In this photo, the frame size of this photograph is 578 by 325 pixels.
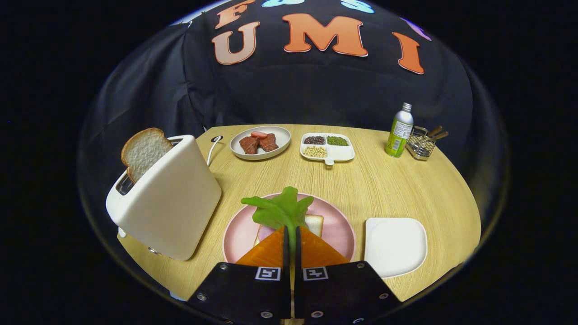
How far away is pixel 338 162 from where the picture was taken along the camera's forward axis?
0.40m

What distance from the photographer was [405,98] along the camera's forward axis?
48.2 cm

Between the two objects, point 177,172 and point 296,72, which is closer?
point 177,172

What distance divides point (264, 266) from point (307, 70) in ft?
2.44

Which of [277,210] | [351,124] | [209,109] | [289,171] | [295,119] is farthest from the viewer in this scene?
[209,109]

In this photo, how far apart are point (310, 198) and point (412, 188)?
0.30 metres

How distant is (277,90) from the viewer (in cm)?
63.8

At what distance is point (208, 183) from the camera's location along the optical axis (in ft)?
0.80

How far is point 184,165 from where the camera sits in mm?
180

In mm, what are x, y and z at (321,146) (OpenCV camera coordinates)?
(87, -76, 441)

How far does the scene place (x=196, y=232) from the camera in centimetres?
19.5

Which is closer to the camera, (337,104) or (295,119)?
(337,104)

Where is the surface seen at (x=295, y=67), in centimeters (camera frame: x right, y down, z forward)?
(1.4, -53.4, 52.4)

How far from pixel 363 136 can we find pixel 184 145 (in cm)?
59.1

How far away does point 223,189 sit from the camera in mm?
320

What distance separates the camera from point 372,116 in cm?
60.6

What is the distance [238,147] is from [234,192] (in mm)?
216

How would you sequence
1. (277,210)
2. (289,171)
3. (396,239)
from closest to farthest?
(277,210) → (396,239) → (289,171)

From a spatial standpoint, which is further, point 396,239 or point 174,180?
point 396,239

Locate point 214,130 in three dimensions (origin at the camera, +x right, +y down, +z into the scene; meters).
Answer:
(-0.399, -0.223, 0.660)

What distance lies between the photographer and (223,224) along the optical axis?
24.2 cm

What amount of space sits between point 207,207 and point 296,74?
0.69m

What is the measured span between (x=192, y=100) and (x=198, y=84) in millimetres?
130
